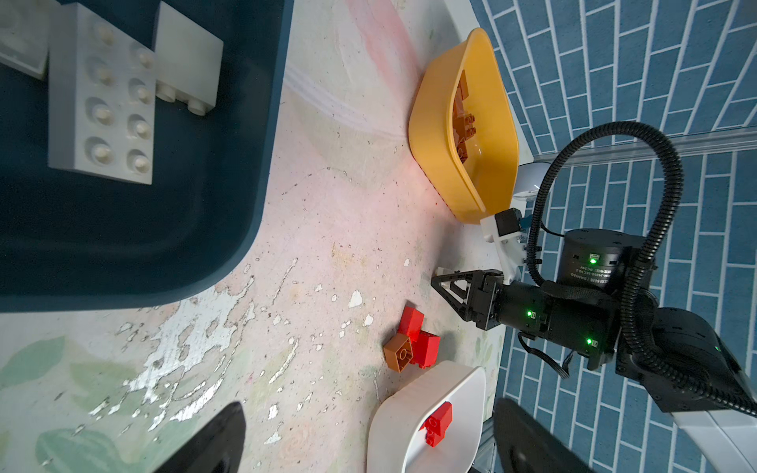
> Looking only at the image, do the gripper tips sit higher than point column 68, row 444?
yes
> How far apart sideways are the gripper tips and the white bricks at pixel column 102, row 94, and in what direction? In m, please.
0.123 m left
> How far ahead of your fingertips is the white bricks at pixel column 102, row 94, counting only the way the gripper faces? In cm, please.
7.8 cm
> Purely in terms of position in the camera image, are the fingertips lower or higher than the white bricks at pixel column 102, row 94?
lower
